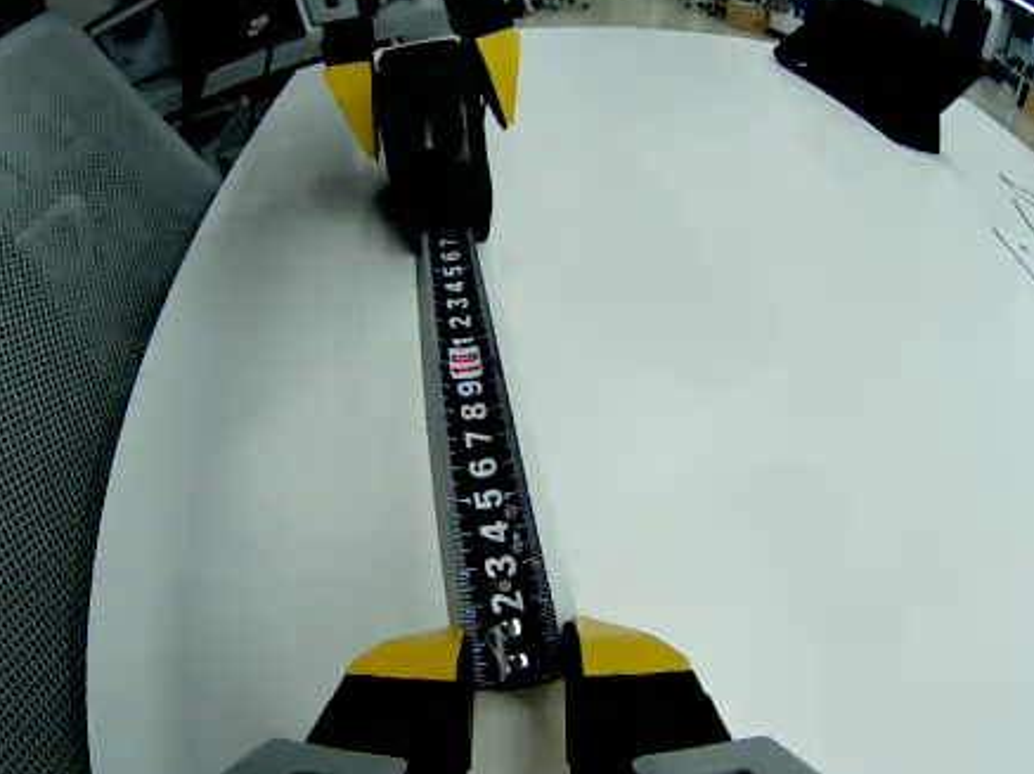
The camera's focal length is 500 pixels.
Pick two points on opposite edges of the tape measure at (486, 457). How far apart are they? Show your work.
Physical span ~ 2.6 cm
Edge pixels: (434, 469), (519, 450)
Span in the image = sqrt((519 - 434)**2 + (469 - 450)**2) = 87 px
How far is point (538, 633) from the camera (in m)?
0.116
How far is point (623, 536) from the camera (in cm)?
14.0
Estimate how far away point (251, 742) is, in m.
0.104
